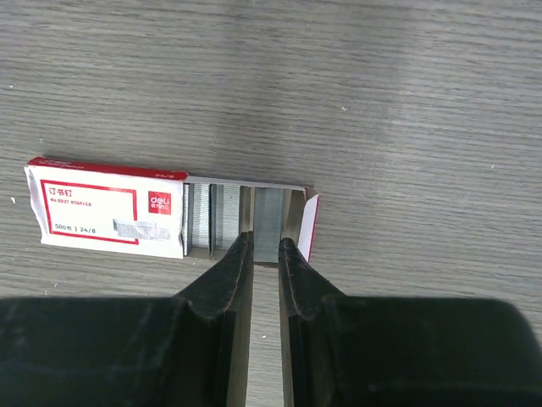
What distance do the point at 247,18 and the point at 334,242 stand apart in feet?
0.34

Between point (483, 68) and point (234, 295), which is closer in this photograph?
point (234, 295)

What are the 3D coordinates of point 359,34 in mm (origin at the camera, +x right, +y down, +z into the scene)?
(33, -64, 126)

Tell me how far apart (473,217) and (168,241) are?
141 millimetres

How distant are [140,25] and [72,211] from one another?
0.08 m

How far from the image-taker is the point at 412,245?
0.519 ft

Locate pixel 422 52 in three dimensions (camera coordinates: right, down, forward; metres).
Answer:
(0.058, -0.058, 0.127)

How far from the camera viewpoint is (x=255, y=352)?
188 millimetres

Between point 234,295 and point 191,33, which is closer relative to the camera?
point 234,295

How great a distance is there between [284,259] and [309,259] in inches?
2.10

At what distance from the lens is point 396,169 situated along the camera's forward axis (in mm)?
145

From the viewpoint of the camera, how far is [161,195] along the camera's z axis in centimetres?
14.3

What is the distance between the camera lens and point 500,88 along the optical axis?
13.1 centimetres

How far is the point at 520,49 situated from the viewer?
0.411ft

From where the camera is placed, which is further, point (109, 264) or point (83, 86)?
point (109, 264)

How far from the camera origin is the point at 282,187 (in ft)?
0.48

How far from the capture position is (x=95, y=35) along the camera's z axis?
130 mm
